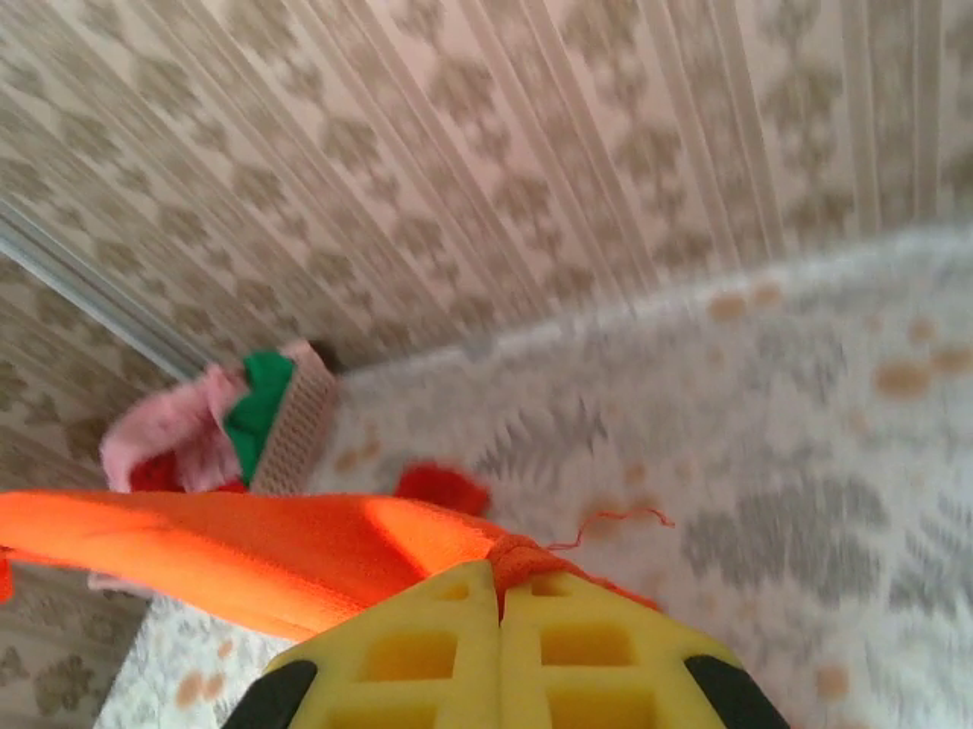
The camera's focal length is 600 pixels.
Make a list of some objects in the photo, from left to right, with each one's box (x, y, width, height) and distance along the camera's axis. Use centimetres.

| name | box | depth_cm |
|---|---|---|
| pink cloth | [100, 364, 148, 130] | 76.6 |
| red cloth | [129, 451, 55, 41] | 72.4 |
| green cloth | [223, 351, 72, 133] | 75.4 |
| red cloth | [395, 463, 95, 53] | 66.6 |

